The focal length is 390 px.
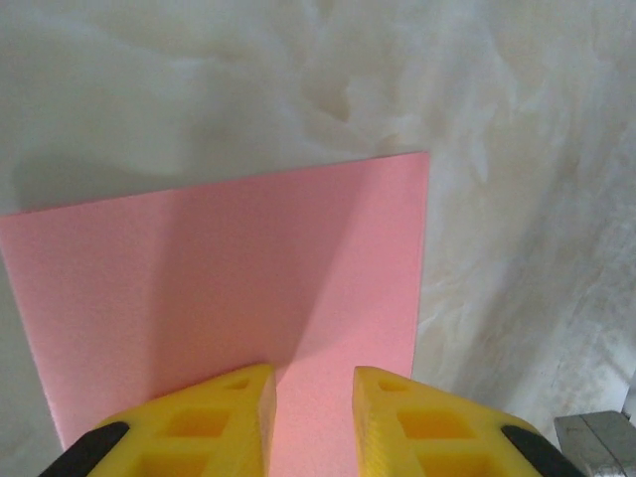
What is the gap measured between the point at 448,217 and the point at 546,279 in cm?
10.7

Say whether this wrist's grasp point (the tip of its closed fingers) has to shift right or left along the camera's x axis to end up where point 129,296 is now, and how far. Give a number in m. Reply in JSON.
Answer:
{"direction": "left", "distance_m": 0.033}

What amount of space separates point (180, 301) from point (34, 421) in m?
0.030

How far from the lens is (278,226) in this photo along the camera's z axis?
3.33 inches

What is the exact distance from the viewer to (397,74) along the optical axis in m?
0.095

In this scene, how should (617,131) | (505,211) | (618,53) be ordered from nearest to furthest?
1. (505,211)
2. (618,53)
3. (617,131)

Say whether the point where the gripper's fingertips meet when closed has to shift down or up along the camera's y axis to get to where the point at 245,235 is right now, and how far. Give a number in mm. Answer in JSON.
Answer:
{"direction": "up", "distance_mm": 36}

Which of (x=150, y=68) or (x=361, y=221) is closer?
(x=150, y=68)

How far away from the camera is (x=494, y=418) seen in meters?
0.066

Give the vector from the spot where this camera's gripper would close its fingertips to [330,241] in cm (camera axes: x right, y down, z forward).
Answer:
(0.4, -3.4, 0.2)

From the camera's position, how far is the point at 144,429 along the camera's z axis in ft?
0.204

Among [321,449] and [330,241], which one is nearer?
[330,241]

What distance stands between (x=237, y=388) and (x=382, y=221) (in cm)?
5.6

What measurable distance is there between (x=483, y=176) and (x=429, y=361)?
6.9cm

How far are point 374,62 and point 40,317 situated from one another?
83 millimetres

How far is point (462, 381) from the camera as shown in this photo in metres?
0.165

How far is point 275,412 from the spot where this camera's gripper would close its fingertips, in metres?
0.013

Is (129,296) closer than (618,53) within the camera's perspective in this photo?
Yes

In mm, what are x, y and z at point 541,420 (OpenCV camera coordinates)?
(157, 122, 264)

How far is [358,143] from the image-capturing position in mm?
93

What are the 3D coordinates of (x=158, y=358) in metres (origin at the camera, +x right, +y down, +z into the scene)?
(-0.030, 0.022, 0.075)

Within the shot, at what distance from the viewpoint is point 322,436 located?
0.377 ft

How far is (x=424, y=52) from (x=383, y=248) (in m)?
0.052

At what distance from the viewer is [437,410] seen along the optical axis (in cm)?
7.0

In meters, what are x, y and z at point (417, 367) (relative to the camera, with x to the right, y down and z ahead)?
(0.038, 0.045, 0.139)

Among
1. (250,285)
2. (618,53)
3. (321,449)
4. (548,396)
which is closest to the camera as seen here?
(250,285)

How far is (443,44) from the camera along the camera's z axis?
103 mm
